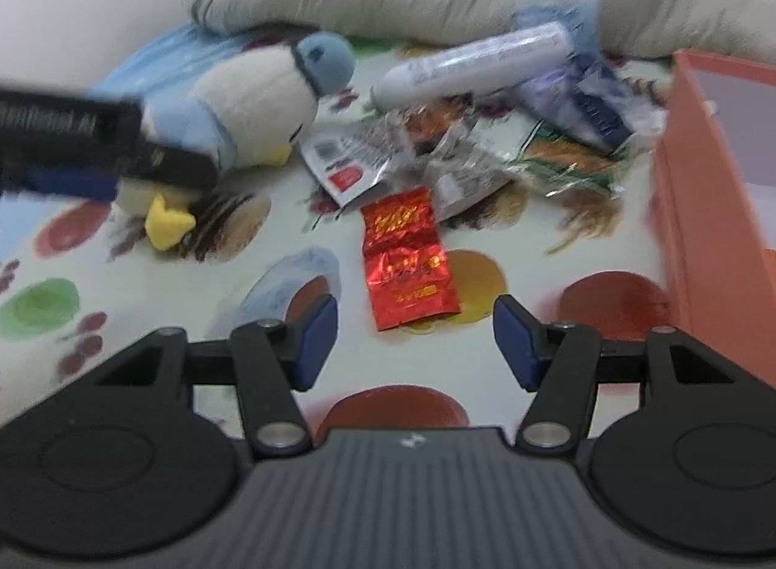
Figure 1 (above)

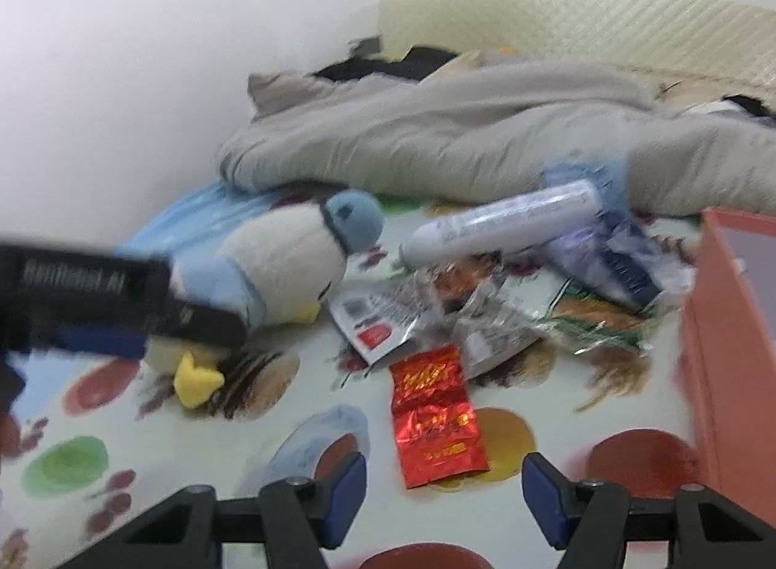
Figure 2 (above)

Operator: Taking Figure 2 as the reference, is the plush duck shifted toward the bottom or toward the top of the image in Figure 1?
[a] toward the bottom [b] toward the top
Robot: [b] toward the top
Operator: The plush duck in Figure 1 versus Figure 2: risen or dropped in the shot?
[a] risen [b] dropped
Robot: [a] risen
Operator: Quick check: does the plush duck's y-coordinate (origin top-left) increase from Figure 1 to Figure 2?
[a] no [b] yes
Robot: [b] yes
